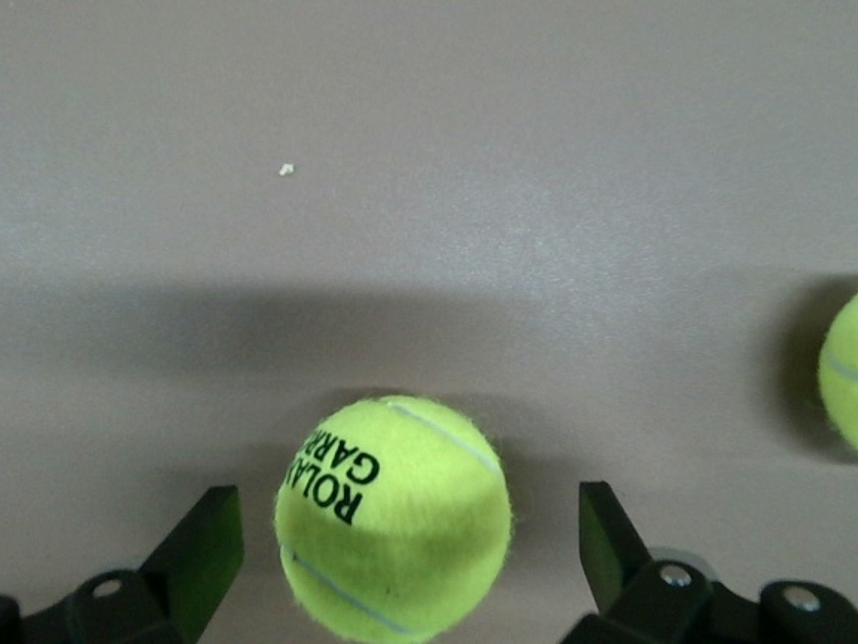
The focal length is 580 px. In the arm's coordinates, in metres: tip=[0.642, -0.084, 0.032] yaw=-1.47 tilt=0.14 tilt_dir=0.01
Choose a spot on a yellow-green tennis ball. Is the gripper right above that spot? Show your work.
Yellow-green tennis ball: at (393, 519)
Going straight down, the gripper lands at: (410, 498)
Error right in the image ~ -0.003 m
Error up in the image ~ 0.003 m
Image right, in the arm's axes = (cos(yaw), sin(yaw)) = (cos(-1.47), sin(-1.47)) = (0.101, -0.995)
Image up, in the arm's axes = (-sin(yaw), cos(yaw)) = (0.995, 0.101)
Move = error right * image right + error up * image up = -0.003 * (0.101, -0.995) + 0.003 * (0.995, 0.101) = (0.003, 0.003) m
Goal = tip + move = (0.642, -0.084) + (0.003, 0.003) = (0.645, -0.081) m
Length of the move = sqrt(0.003**2 + 0.003**2) = 0.004 m
Lined up (within 0.02 m)? 0.004 < 0.02, so yes
